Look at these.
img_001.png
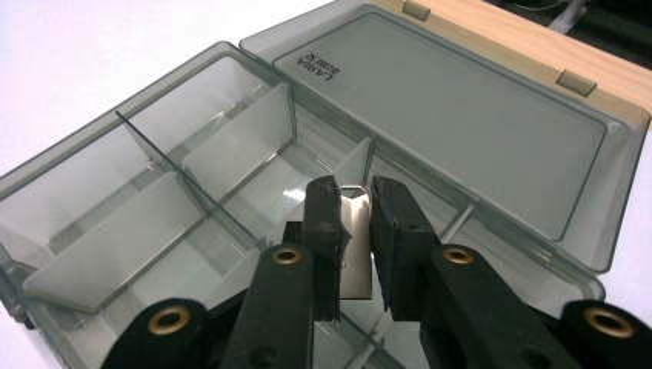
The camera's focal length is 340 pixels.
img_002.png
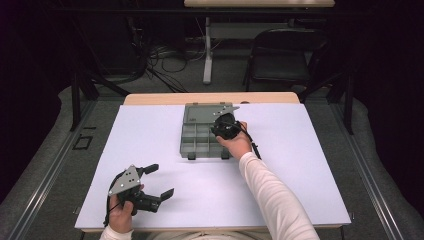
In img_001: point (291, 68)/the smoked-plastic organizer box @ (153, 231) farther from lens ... Point (291, 68).
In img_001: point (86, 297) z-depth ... 133 millimeters.
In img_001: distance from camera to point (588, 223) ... 151 millimeters.
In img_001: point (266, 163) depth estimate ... 182 millimeters.
